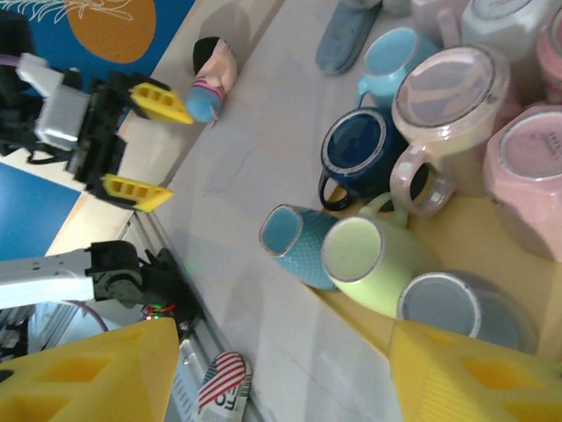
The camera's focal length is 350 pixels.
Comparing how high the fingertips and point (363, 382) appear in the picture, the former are higher.
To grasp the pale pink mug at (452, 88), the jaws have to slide right.
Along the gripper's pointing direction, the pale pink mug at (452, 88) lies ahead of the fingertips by 20.2 centimetres.
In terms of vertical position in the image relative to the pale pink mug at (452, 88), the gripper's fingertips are further down.
